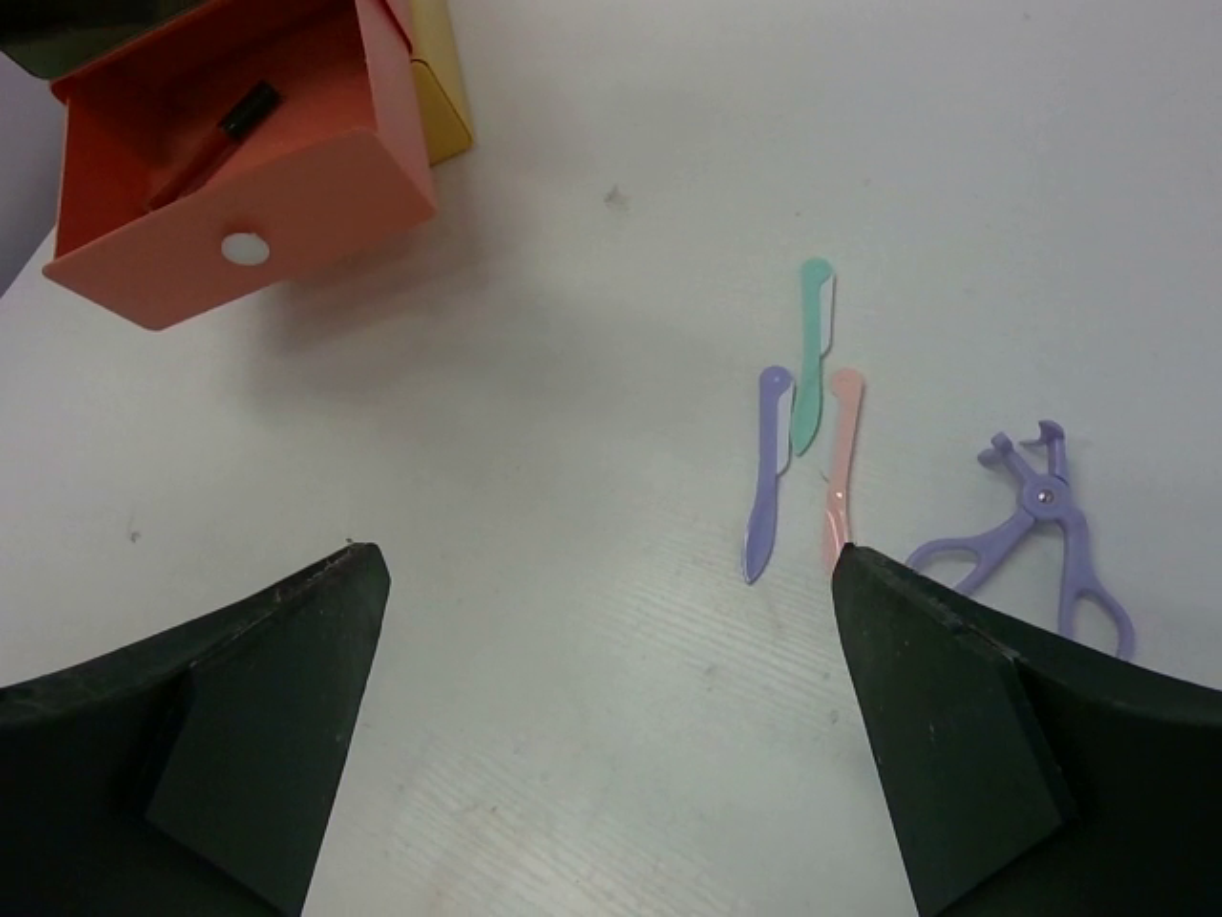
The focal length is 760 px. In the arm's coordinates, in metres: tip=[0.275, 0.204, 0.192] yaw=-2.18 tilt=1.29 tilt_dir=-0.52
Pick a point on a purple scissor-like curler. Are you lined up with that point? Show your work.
Purple scissor-like curler: pixel (1045, 499)
Spot straight below the gripper: (744, 681)
Error right in the picture ≈ 0.125 m
Error up in the picture ≈ 0.063 m
Picture right, in the arm's axes = (cos(yaw), sin(yaw)) = (cos(-2.18), sin(-2.18)) = (-0.572, -0.820)
Picture up, in the arm's axes = (-sin(yaw), cos(yaw)) = (0.820, -0.572)
Move = error right × picture right + error up × picture up = 0.125 × (-0.572, -0.820) + 0.063 × (0.820, -0.572) = (-0.020, -0.139) m
Target = tip + move = (0.275, 0.204) + (-0.020, -0.139) = (0.255, 0.065) m
Distance to move = √((-0.020)² + (-0.139)²) = 0.140 m
Lined up (within 0.02 m)? 0.140 ≥ 0.02, so no
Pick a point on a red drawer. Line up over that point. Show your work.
Red drawer: pixel (241, 182)
Spot straight below the gripper: (744, 681)
Error right in the picture ≈ -0.189 m
Error up in the picture ≈ 0.205 m
Picture right, in the arm's axes = (cos(yaw), sin(yaw)) = (cos(-2.18), sin(-2.18)) = (-0.572, -0.820)
Picture up, in the arm's axes = (-sin(yaw), cos(yaw)) = (0.820, -0.572)
Move = error right × picture right + error up × picture up = -0.189 × (-0.572, -0.820) + 0.205 × (0.820, -0.572) = (0.276, 0.038) m
Target = tip + move = (0.275, 0.204) + (0.276, 0.038) = (0.551, 0.242) m
Distance to move = √(0.276² + 0.038²) = 0.279 m
Lined up already (within 0.02 m)? 0.279 ≥ 0.02, so no
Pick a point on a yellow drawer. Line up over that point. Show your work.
Yellow drawer: pixel (440, 77)
Spot straight below the gripper: (744, 681)
Error right in the picture ≈ -0.148 m
Error up in the picture ≈ 0.345 m
Picture right, in the arm's axes = (cos(yaw), sin(yaw)) = (cos(-2.18), sin(-2.18)) = (-0.572, -0.820)
Picture up, in the arm's axes = (-sin(yaw), cos(yaw)) = (0.820, -0.572)
Move = error right × picture right + error up × picture up = -0.148 × (-0.572, -0.820) + 0.345 × (0.820, -0.572) = (0.368, -0.076) m
Target = tip + move = (0.275, 0.204) + (0.368, -0.076) = (0.643, 0.128) m
Distance to move = √(0.368² + (-0.076)²) = 0.376 m
Lined up already (within 0.02 m)? 0.376 ≥ 0.02, so no
